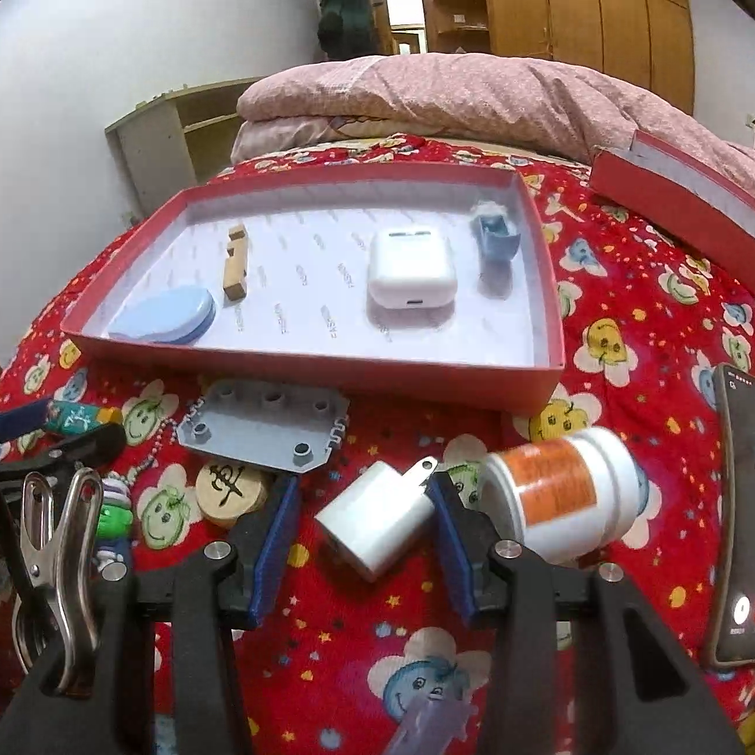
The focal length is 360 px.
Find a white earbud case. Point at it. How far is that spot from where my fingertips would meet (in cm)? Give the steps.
Where the fingertips would meet: at (368, 489), depth ≈ 12.9 cm
White earbud case: at (410, 270), depth ≈ 16.0 cm
Ahead = object depth − fingertip depth = 16.0 − 12.9 = 3.1 cm
Right of the fingertips ≈ 2.0 cm
Down from the fingertips ≈ -9.2 cm
Distance = √(ahead² + right² + down²) = √(3.1² + 2.0² + (-9.2)²) = 9.9 cm
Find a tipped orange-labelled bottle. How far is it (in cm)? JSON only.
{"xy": [563, 494], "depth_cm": 8.6}
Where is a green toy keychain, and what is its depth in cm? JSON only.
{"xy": [112, 523], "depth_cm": 11.7}
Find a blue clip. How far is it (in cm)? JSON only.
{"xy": [496, 238], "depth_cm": 15.9}
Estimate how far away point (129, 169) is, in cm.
105.2
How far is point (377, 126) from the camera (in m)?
0.573
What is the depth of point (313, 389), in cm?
14.7
